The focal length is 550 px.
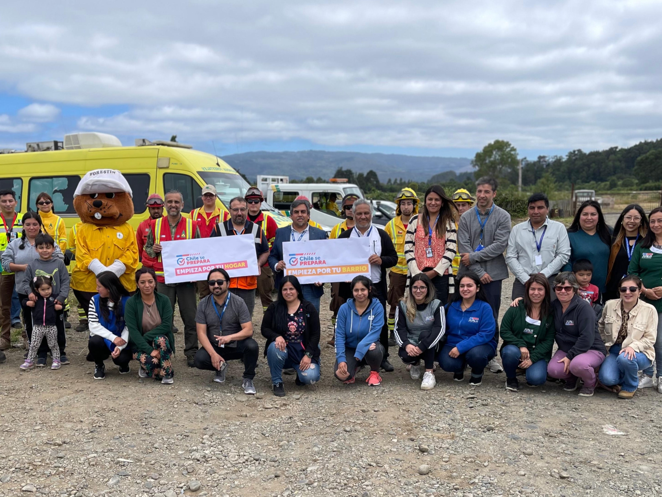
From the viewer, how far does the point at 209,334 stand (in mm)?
5634

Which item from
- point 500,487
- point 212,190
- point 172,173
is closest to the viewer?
point 500,487

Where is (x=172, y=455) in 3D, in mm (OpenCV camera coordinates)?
(-1170, 1529, 4058)

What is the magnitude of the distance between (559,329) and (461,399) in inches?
47.7

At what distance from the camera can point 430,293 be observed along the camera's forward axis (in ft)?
18.5

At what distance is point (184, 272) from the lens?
6.23 meters

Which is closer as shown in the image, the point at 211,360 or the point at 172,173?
the point at 211,360

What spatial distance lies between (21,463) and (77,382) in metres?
1.79

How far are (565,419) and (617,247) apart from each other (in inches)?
82.3

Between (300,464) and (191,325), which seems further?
(191,325)

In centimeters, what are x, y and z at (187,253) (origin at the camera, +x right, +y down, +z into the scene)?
(-162, 6, 624)

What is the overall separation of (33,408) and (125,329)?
1.15m

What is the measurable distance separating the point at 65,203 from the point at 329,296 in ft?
17.5

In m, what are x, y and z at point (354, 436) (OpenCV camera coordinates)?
(0.19, 1.49, 4.40)

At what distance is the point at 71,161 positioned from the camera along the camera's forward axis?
10.4 metres

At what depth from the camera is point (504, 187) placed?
47756 mm

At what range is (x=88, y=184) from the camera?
20.1 feet

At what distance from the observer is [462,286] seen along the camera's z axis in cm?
555

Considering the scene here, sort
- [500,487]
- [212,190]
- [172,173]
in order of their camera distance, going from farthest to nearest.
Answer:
1. [172,173]
2. [212,190]
3. [500,487]

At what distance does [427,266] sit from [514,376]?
4.65 ft

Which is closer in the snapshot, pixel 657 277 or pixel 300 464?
pixel 300 464

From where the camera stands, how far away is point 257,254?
662cm

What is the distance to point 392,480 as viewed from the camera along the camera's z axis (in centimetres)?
373
